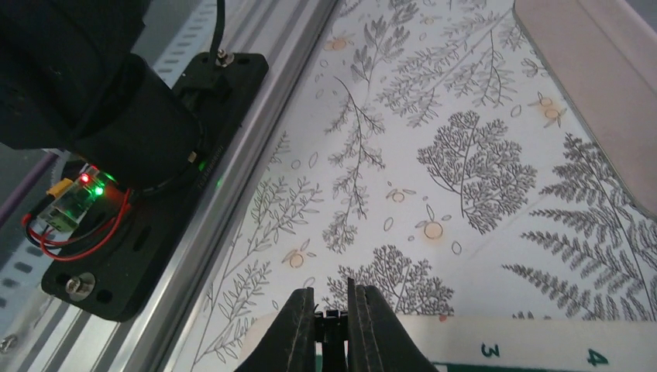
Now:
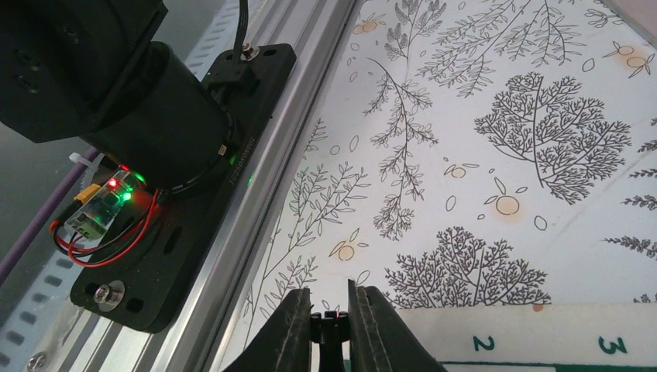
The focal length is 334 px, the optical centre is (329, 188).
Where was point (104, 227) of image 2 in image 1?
[76, 221]
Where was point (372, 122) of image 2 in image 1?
[331, 141]
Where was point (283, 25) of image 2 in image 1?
[259, 33]
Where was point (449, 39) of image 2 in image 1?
[408, 68]
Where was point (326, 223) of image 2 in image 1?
[282, 232]
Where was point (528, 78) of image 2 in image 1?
[467, 116]
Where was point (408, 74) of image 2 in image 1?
[368, 98]
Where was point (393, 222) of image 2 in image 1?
[339, 236]
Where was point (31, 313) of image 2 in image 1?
[2, 297]
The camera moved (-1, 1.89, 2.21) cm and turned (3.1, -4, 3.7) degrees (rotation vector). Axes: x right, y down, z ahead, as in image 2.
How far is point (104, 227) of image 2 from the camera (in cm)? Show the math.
Match in image 1: (76, 221)
Lens distortion: small
Without the rotation = (76, 221) rotated by (-3.1, 4, -3.7) degrees = (112, 252)
Disparity in y = 252 - 227 = 25 px
Pixels from centre = 252 - 188 = 64 px
Depth = (focal length · move down - pixels from centre · move ahead) / disparity = (334 · 1.89 - 64 · 2.21) / 25 = (631.26 - 141.44) / 25 = 489.82 / 25 = 19.6 cm
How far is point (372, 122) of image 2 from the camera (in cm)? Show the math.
Match in image 1: (331, 141)
Lens distortion: small
Without the rotation = (331, 141) rotated by (-3.1, 4, -3.7) degrees = (352, 158)
Disparity in y = 158 - 122 = 36 px
Pixels from centre = 158 - 188 = -30 px
Depth = (focal length · move down - pixels from centre · move ahead) / disparity = (334 · 1.89 - (-30) · 2.21) / 36 = (631.26 - (-66.3)) / 36 = 697.56 / 36 = 19.4 cm
